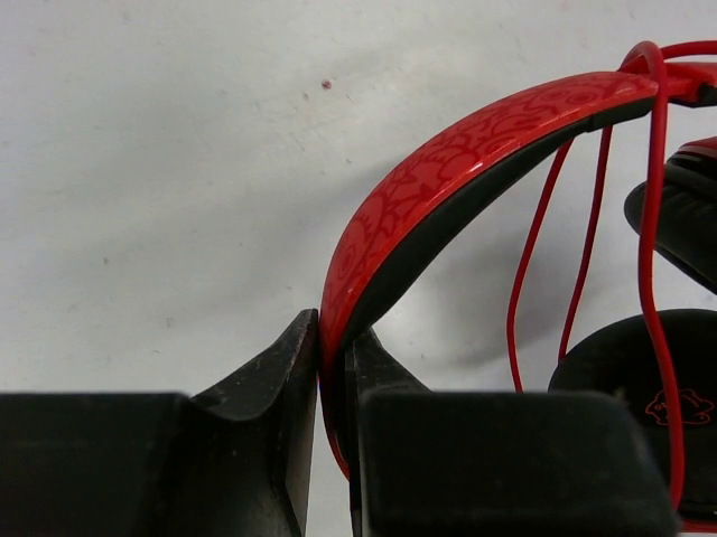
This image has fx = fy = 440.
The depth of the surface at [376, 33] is 21.5 cm.
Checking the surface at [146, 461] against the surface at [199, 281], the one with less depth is the surface at [146, 461].
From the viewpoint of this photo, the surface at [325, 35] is 21.2 cm away.
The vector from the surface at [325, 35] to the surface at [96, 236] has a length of 15.2 cm.
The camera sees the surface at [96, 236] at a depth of 22.0 cm.
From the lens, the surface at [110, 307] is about 22.9 cm away.
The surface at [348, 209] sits 23.4 cm from the camera.
